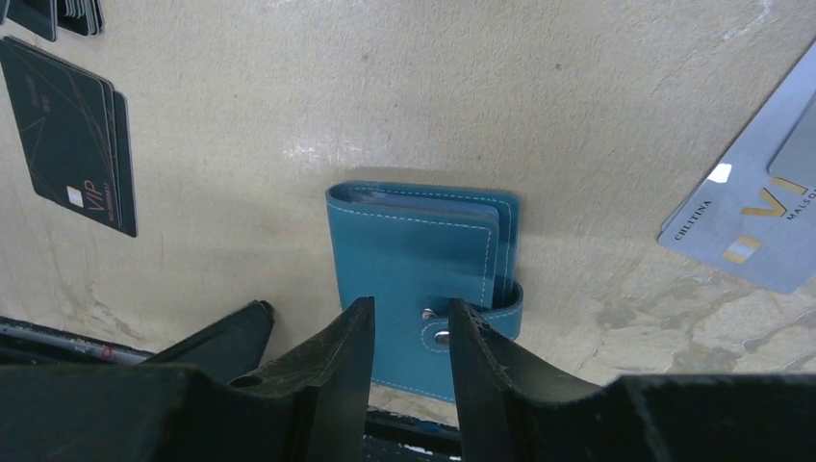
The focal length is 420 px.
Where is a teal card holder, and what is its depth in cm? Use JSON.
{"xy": [423, 238], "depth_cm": 16.1}
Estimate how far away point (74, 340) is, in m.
0.314
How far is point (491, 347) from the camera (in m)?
0.095
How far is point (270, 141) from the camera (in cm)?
18.1
